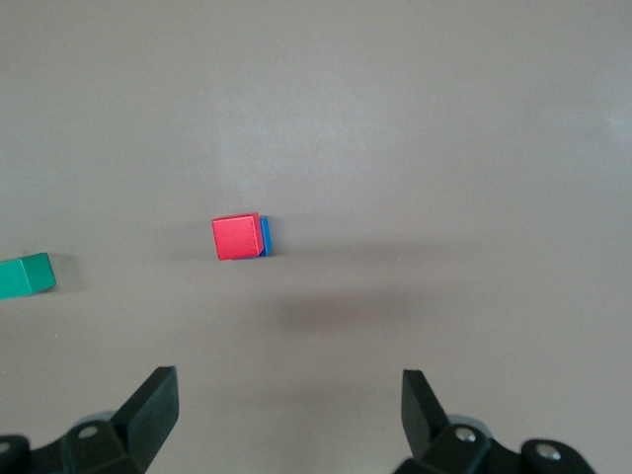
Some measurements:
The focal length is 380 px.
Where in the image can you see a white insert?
I can't spot any white insert.
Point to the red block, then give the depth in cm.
237,238, 44.8 cm
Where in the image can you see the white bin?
I can't find the white bin in this picture.
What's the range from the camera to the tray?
I can't tell, because I don't see any tray.
